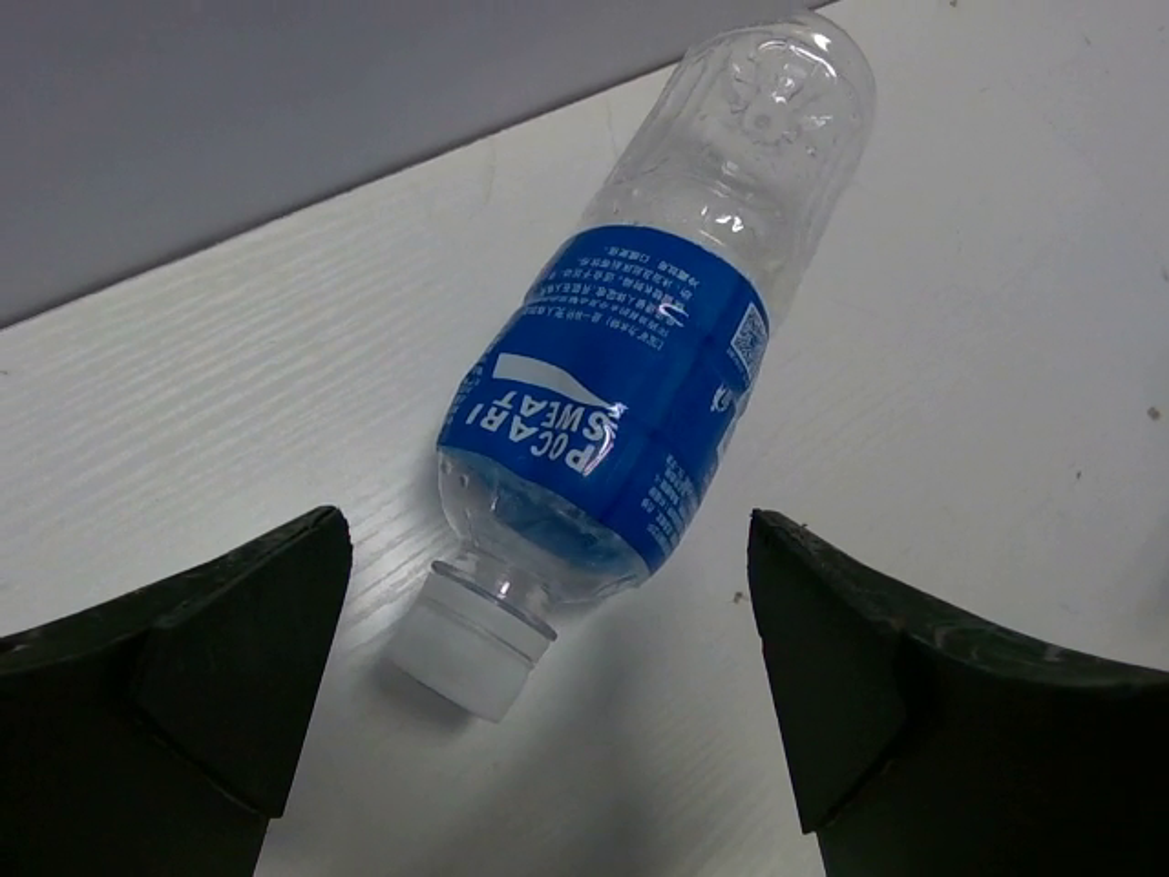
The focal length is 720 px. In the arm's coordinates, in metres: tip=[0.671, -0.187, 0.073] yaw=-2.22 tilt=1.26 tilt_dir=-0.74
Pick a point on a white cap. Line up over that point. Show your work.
White cap: at (461, 640)
Where the gripper would land: (544, 526)
Error right in the image ≈ -0.013 m
Error up in the image ≈ -0.021 m
Image right, in the arm's axes = (cos(yaw), sin(yaw)) = (cos(-2.22), sin(-2.22)) = (-0.605, -0.797)
Image up, in the arm's axes = (-sin(yaw), cos(yaw)) = (0.797, -0.605)
Move = error right * image right + error up * image up = -0.013 * (-0.605, -0.797) + (-0.021) * (0.797, -0.605) = (-0.009, 0.023) m
Target = tip + move = (0.671, -0.187) + (-0.009, 0.023) = (0.662, -0.164) m
Length of the move = sqrt((-0.009)^2 + 0.023^2) = 0.025 m
Lined up already (within 0.02 m)? 0.025 >= 0.02, so no
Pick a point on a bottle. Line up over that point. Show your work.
Bottle: at (590, 424)
Where the gripper would land: (544, 526)
Error right in the image ≈ 0.006 m
Error up in the image ≈ 0.018 m
Image right, in the arm's axes = (cos(yaw), sin(yaw)) = (cos(-2.22), sin(-2.22)) = (-0.605, -0.797)
Image up, in the arm's axes = (-sin(yaw), cos(yaw)) = (0.797, -0.605)
Move = error right * image right + error up * image up = 0.006 * (-0.605, -0.797) + 0.018 * (0.797, -0.605) = (0.011, -0.016) m
Target = tip + move = (0.671, -0.187) + (0.011, -0.016) = (0.682, -0.203) m
Length of the move = sqrt(0.011^2 + (-0.016)^2) = 0.019 m
Lined up already (within 0.02 m)? 0.019 < 0.02, so yes
